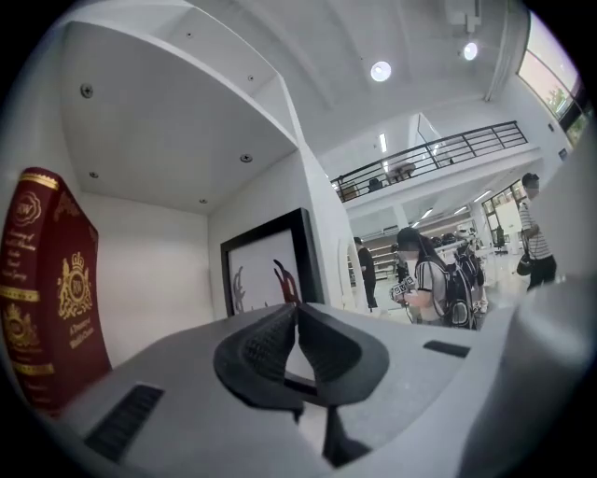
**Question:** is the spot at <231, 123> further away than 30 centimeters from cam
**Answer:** no

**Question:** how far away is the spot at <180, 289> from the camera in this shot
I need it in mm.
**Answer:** Depth: 197 millimeters.

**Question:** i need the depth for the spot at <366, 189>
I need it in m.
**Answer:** I'd estimate 3.643 meters.

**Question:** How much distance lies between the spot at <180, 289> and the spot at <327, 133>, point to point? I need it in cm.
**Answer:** Around 448.6 centimeters, point to point.

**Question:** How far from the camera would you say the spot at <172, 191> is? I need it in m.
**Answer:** 0.171 meters, roughly.

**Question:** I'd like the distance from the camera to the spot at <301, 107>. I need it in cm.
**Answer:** Roughly 281.4 centimeters.

